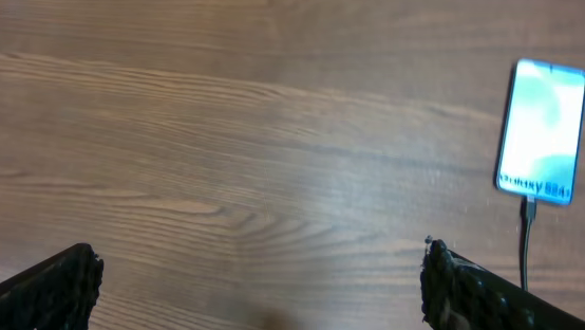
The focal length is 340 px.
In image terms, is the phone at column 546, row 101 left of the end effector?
no

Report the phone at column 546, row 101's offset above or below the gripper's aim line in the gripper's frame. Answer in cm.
5.8 cm down

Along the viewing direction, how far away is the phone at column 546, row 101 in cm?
about 39.3 cm

